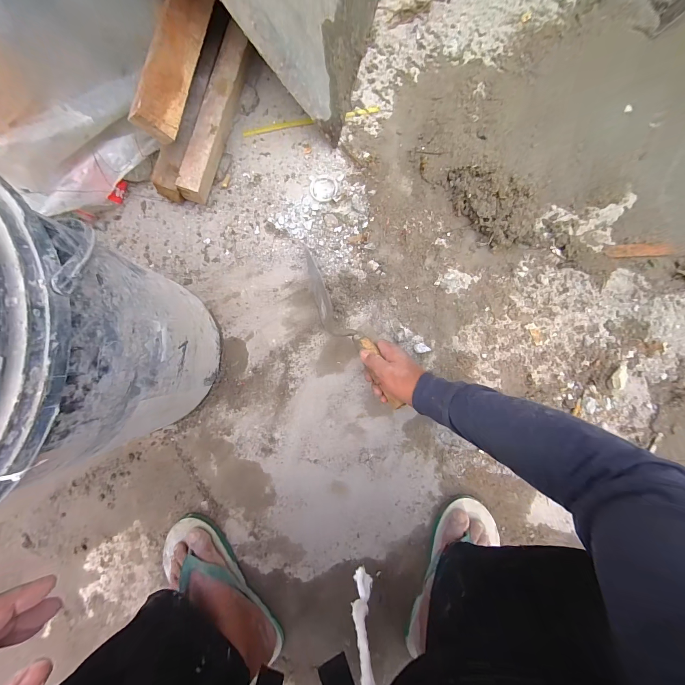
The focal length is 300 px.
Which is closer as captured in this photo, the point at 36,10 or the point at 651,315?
the point at 36,10

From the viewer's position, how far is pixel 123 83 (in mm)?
466

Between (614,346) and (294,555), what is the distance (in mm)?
665

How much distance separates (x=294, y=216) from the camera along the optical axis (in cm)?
55.8

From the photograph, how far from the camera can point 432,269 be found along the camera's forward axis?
0.549 meters

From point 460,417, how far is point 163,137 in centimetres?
57.5

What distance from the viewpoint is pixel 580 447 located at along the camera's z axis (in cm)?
27.5

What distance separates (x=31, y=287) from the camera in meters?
0.200

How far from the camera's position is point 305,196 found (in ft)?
1.834

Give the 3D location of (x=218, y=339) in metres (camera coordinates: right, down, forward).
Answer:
(-0.217, -0.006, 0.529)

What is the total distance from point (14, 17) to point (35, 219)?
33.8cm

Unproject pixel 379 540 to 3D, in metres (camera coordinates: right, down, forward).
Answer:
(0.065, 0.348, 0.533)

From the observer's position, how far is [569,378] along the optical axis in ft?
1.730

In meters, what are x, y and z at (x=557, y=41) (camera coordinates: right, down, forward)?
(0.395, -0.553, 0.557)

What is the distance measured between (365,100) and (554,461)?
652 mm

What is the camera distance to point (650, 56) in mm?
544

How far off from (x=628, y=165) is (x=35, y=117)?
0.961 m

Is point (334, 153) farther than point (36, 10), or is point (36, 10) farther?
point (334, 153)

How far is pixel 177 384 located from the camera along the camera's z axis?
407 mm

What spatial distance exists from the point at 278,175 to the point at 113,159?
0.871 feet
